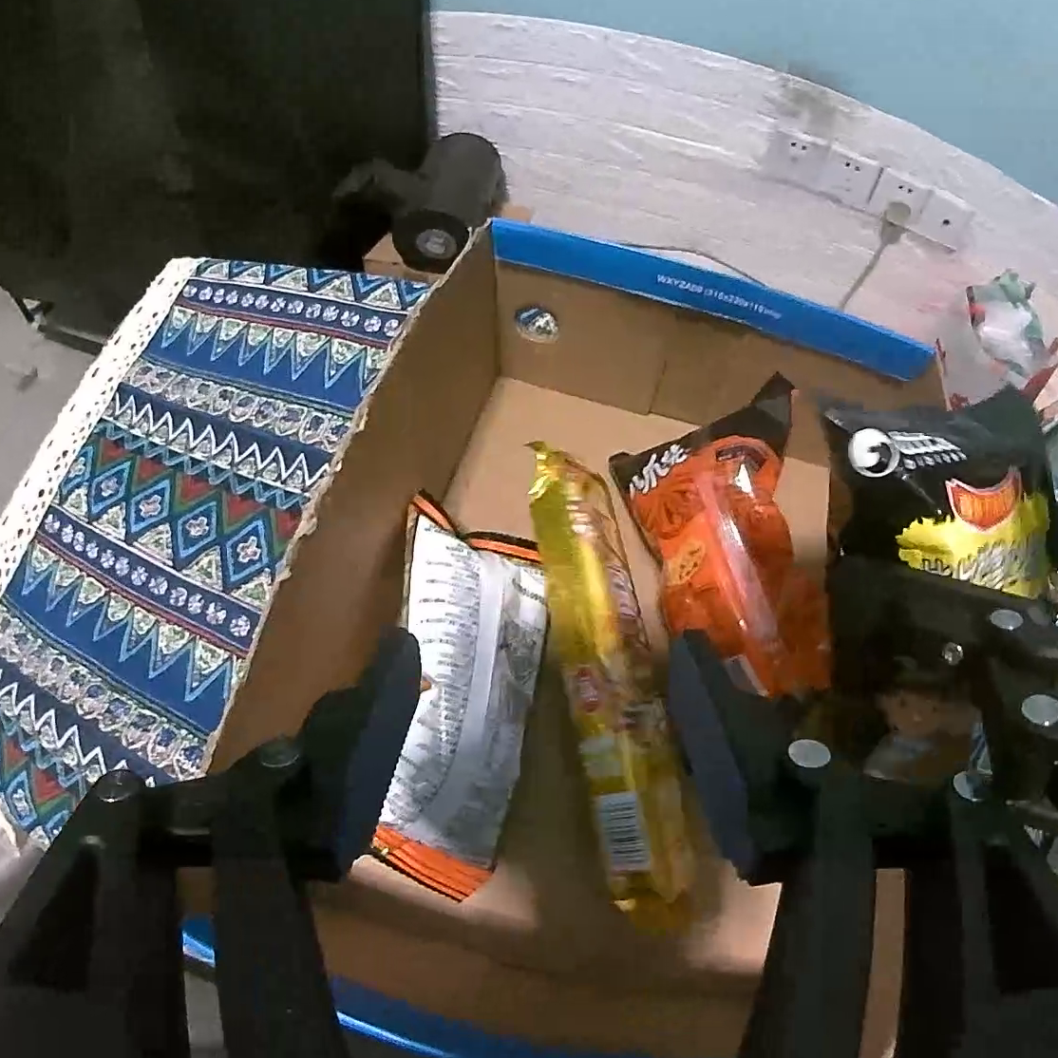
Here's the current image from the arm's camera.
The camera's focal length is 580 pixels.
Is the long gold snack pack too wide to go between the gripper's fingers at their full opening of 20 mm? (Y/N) Y
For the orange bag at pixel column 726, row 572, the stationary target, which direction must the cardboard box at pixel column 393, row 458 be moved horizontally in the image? right
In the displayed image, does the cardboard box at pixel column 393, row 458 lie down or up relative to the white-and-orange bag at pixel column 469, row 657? up
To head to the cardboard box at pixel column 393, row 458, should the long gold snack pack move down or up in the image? up
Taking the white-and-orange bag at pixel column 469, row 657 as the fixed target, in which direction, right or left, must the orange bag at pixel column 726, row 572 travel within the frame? left
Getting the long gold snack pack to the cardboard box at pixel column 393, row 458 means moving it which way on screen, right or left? left
